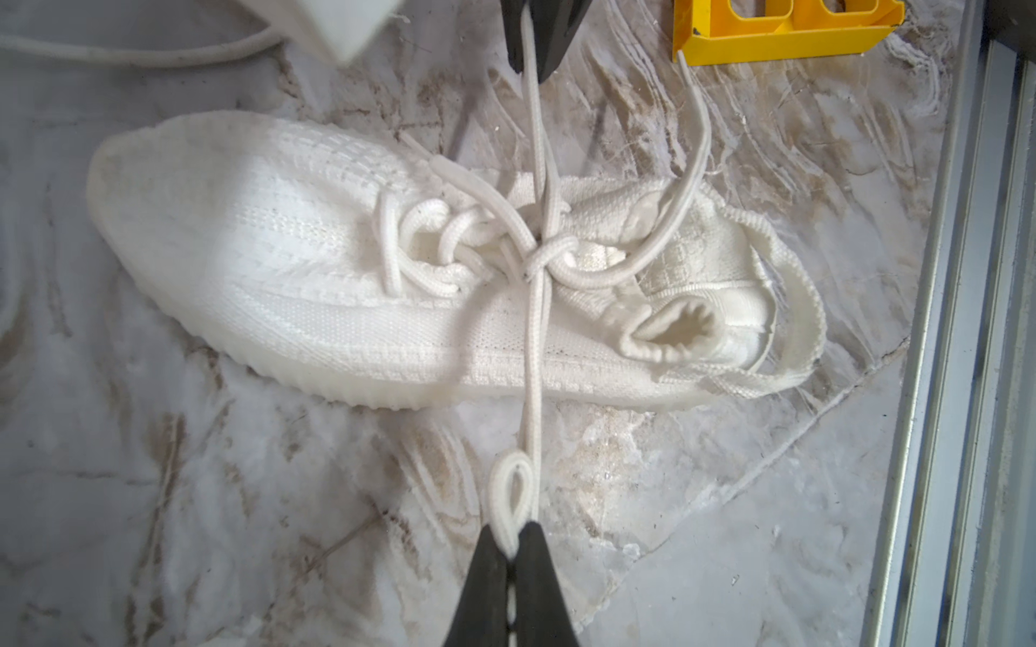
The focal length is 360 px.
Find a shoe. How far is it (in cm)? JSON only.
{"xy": [300, 239], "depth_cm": 11.0}
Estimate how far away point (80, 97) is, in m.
0.136
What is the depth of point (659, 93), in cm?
18.3
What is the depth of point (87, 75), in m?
0.137
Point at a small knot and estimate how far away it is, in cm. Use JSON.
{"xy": [563, 243], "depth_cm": 10.0}
